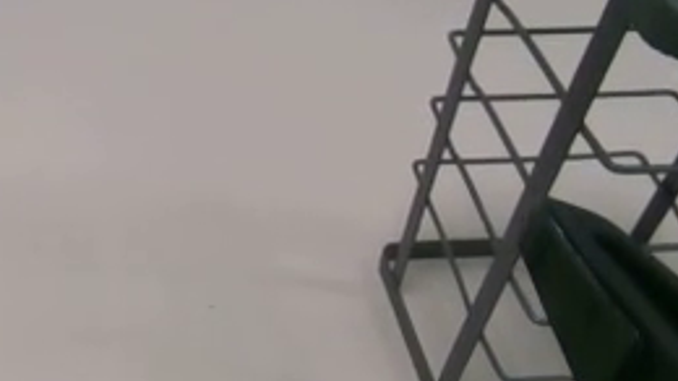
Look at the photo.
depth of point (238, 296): 390 mm
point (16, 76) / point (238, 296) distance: 231 mm
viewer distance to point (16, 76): 513 mm
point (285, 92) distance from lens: 540 mm
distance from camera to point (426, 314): 407 mm
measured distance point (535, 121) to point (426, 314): 182 mm
